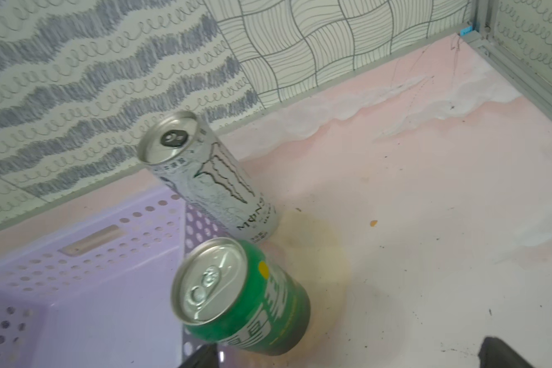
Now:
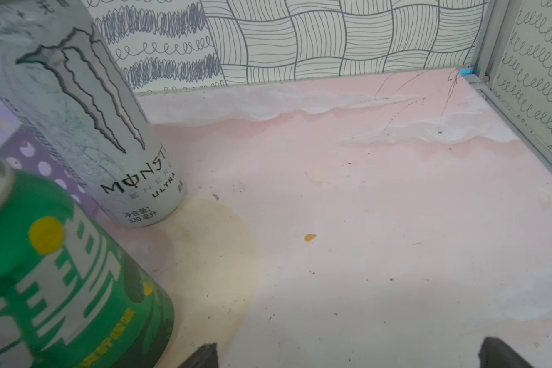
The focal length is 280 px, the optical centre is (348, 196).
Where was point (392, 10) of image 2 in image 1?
[388, 0]
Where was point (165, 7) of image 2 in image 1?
[208, 66]
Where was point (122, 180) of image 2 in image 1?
[248, 219]
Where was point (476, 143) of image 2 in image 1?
[485, 109]
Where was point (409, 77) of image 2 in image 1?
[416, 56]
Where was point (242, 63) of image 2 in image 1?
[274, 88]
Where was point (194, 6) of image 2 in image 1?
[229, 58]
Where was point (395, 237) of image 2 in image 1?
[434, 207]
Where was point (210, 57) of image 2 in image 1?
[248, 92]
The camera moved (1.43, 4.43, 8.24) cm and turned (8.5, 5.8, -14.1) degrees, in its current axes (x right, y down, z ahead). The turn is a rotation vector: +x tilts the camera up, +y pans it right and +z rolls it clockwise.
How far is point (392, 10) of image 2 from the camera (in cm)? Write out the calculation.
In image 1: (388, 0)
Lens distortion: small, but non-square pixels can throw off triangulation
Estimated depth ≈ 38.2 cm
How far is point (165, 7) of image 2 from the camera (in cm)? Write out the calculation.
In image 1: (208, 66)
Lens distortion: small, but non-square pixels can throw off triangulation
Estimated depth ≈ 33.4 cm
